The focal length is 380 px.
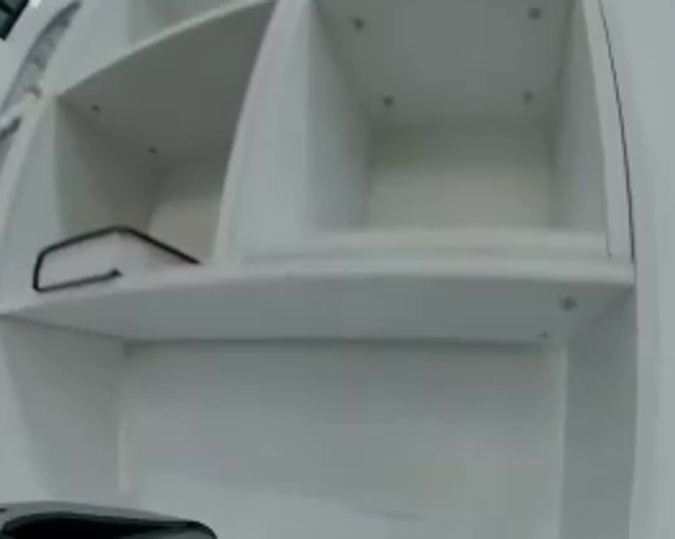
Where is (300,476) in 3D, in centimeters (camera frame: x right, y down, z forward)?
(-6.4, 27.1, 48.3)

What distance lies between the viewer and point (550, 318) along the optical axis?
0.993ft

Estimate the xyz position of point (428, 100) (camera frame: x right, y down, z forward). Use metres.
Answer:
(0.111, -0.236, 0.538)

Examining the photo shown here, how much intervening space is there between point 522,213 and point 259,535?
579mm

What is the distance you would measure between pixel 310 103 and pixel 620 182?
1.000ft

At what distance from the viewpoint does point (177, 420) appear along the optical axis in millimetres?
592

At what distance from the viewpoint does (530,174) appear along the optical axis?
19.47 inches

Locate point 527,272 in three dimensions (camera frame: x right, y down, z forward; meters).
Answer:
(0.117, -0.004, 0.229)

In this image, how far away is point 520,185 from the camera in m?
0.495

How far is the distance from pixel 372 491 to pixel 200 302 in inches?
11.94

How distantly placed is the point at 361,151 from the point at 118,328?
41.6cm

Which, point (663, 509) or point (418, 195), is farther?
point (418, 195)

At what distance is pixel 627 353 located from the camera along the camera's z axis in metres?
0.197

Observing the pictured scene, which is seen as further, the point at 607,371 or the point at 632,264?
the point at 607,371

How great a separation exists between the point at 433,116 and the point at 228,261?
38.6cm

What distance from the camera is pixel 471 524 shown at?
375mm

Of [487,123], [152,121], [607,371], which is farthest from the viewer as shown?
[152,121]

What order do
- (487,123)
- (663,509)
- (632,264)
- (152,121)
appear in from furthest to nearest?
(152,121) > (487,123) > (663,509) > (632,264)

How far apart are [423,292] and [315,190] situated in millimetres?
190

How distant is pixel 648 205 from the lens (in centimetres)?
21.1

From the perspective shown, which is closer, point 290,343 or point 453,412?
point 453,412

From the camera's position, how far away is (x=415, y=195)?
54.6 cm

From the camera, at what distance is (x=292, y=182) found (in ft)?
1.266
